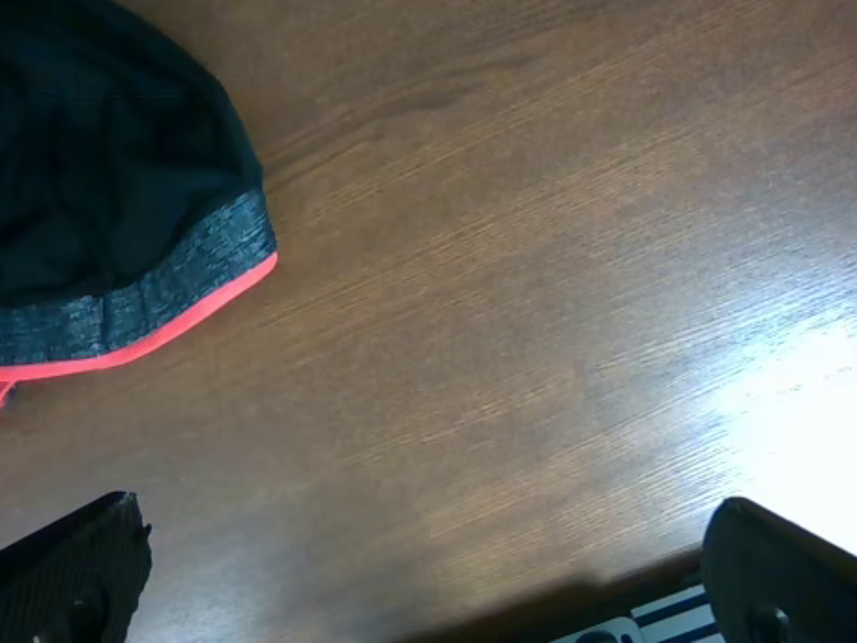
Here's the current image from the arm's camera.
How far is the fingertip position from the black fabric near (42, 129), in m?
0.376 metres
